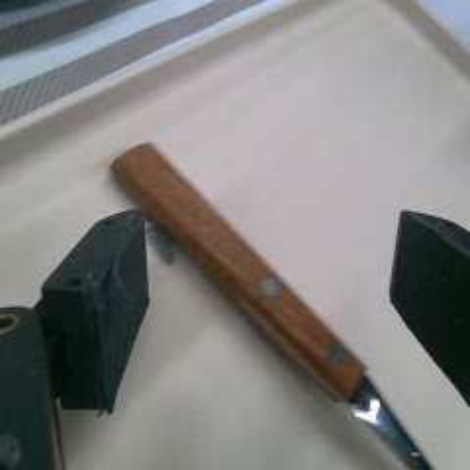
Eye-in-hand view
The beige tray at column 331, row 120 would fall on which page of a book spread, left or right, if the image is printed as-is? right
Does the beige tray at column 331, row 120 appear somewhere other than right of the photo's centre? no
